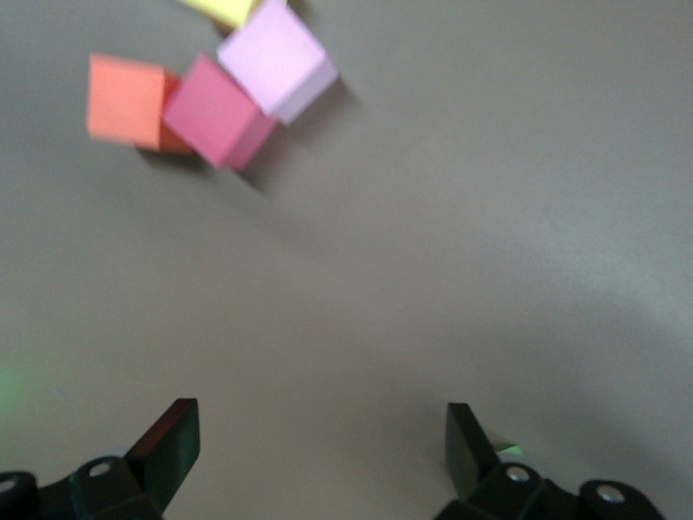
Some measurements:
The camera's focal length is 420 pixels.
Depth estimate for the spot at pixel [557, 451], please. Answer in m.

0.406 meters

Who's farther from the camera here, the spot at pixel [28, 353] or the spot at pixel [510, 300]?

the spot at pixel [28, 353]

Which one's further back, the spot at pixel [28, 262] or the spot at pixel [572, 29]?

the spot at pixel [28, 262]

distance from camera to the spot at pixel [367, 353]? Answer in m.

0.410 meters

